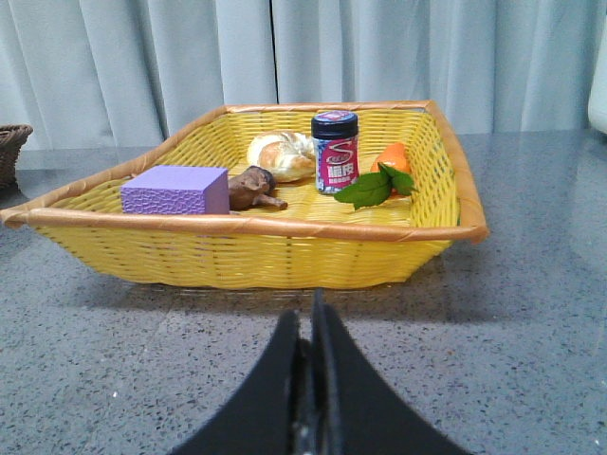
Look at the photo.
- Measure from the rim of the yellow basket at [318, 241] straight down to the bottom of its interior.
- 2.7 inches
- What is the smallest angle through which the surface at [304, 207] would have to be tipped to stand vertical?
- 87 degrees
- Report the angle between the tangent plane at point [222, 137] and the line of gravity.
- 25 degrees
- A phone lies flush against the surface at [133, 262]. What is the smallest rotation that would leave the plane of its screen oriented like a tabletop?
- 66 degrees
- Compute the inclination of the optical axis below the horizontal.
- 23 degrees
